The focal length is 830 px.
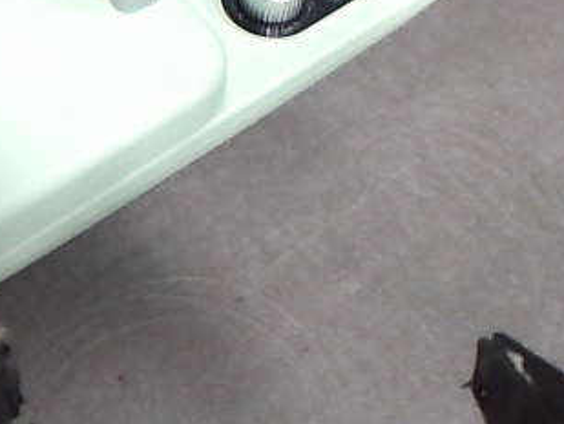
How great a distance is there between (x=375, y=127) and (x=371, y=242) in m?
0.071

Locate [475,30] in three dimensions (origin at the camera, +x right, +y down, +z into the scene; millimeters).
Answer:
(118, -111, 506)

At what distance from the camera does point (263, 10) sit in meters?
0.403

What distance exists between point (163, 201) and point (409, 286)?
5.24 inches

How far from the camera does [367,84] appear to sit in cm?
47.6

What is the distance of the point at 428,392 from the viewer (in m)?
0.405

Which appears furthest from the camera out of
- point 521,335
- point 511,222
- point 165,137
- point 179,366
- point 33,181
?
point 511,222

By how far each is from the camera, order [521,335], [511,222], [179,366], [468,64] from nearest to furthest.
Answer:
[179,366] → [521,335] → [511,222] → [468,64]

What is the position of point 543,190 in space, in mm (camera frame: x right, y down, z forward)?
(143, -12, 463)

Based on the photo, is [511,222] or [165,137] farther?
[511,222]

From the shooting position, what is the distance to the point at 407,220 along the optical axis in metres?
0.443

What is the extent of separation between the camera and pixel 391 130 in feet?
1.528

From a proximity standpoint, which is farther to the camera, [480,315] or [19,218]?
[480,315]

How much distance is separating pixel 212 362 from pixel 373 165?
0.459ft

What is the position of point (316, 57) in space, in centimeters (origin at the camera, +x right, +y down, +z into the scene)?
(1.7, -7.7, 41.2)

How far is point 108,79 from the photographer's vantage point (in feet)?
1.147

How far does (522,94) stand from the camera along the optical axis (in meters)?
0.490

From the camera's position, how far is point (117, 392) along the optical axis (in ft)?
1.258

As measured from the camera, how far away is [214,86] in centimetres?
36.1

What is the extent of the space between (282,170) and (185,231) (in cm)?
6.3

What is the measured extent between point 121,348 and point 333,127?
168 mm

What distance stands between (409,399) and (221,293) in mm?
103
